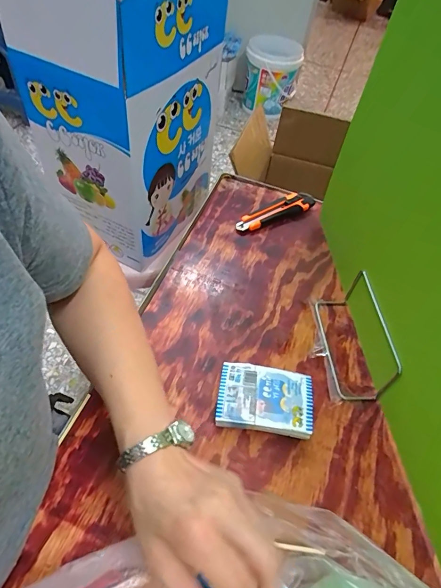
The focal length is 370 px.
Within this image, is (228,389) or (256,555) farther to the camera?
(228,389)

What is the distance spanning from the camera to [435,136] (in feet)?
1.666

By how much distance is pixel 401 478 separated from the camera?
41.0 centimetres

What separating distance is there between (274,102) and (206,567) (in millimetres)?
2221

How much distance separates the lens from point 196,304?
0.533 metres

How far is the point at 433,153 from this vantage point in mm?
554

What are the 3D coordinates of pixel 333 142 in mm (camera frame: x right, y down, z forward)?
(258, -346, 856)

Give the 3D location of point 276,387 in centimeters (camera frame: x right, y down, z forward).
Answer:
(6.4, 10.6, 42.8)

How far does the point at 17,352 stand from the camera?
20.3cm

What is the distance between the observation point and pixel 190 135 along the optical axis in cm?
72.5

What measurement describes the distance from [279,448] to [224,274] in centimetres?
26.1

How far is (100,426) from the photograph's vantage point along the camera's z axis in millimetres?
409

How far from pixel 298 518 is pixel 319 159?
0.802 m

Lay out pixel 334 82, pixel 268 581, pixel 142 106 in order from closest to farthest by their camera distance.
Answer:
pixel 268 581 < pixel 142 106 < pixel 334 82

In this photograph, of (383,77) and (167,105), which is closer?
(383,77)

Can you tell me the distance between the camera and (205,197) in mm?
936

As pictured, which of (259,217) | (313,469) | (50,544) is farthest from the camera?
(259,217)

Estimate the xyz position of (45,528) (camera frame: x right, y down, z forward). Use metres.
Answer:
(-0.163, 0.219, 0.349)

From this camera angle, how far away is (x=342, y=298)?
0.552 metres

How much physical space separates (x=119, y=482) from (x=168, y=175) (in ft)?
1.734

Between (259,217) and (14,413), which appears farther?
(259,217)

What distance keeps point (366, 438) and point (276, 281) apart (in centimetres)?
24.3

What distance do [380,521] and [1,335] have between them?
393 mm
